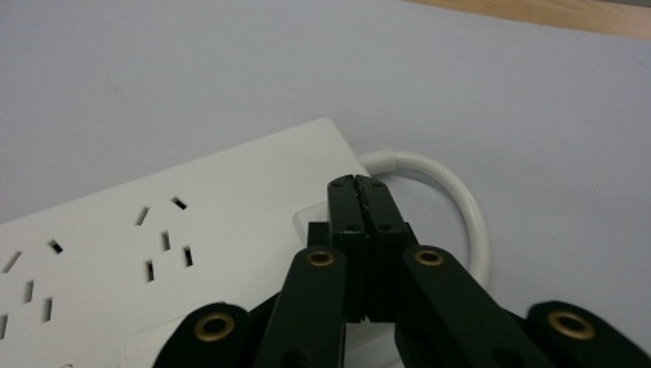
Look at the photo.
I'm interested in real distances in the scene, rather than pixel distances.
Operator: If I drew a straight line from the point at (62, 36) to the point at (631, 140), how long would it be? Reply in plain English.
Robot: About 377 millimeters.
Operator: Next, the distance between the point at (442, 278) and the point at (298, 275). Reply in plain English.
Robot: Roughly 28 millimeters in a straight line.
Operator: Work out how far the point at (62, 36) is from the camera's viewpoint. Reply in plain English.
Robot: 257 millimeters or so.
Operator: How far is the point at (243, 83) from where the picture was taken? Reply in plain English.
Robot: Its depth is about 205 millimeters.
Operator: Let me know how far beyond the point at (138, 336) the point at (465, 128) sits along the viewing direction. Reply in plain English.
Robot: 77 millimeters, approximately.
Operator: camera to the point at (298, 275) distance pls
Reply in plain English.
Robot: Its depth is about 66 millimeters.
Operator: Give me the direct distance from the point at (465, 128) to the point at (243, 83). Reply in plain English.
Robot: About 131 millimeters.
